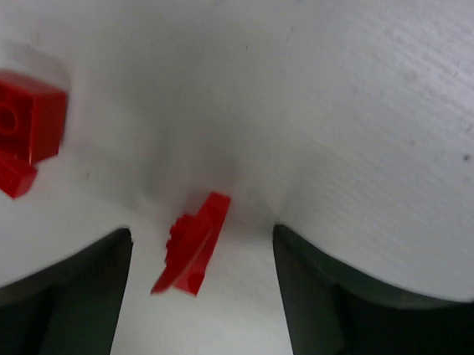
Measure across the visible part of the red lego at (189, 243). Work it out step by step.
Actual span ≈ 2.0 cm
Opposite edges: (170, 237), (212, 252)
Apparent span = √((212 - 170)² + (252 - 237)²) = 45 px
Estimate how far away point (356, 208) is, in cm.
14.0
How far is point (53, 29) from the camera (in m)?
0.14
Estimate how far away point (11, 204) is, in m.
0.18
